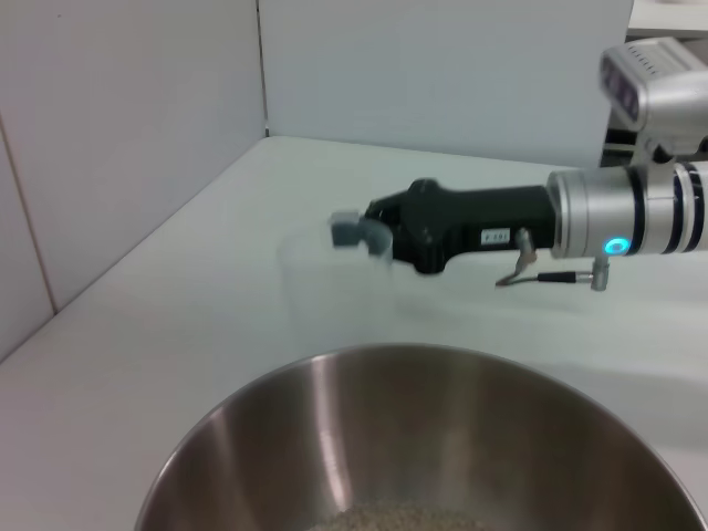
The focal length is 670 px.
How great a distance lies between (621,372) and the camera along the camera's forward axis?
469 mm

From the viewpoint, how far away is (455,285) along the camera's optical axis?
562 millimetres

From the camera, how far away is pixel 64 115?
1.652 ft

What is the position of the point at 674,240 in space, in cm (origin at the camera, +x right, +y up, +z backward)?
(19.3, 1.6, -40.0)

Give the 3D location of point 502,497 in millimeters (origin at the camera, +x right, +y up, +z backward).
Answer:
(82, -120, -355)

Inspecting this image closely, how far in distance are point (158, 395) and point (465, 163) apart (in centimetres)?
45.7

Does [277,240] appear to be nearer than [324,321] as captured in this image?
No

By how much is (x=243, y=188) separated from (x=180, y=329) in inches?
9.60

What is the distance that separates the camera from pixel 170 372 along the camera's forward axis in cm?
47.4

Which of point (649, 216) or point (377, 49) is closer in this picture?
point (649, 216)

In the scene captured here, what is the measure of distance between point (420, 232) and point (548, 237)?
78mm

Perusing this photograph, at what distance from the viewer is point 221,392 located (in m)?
0.456

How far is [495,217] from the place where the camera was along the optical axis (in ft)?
1.379

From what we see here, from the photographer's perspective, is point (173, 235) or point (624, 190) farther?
point (173, 235)

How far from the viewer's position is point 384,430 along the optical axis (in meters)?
0.367

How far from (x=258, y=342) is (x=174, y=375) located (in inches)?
2.56

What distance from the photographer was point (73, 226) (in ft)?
1.748
